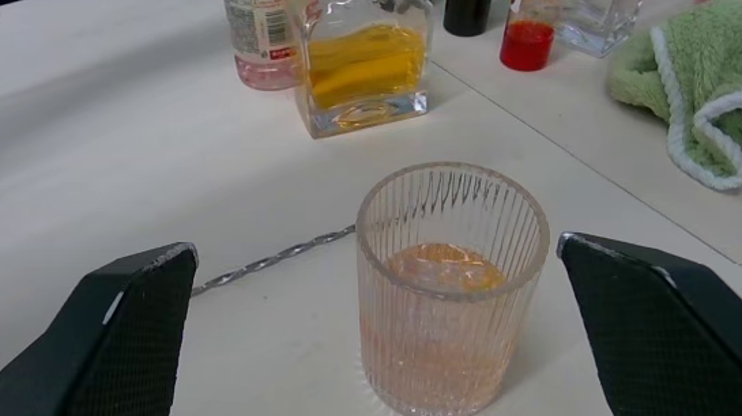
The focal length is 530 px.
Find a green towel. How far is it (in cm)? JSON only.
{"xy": [696, 70], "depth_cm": 33.4}
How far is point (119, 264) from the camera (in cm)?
8.1
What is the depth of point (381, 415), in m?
0.237
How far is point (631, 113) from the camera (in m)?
0.381
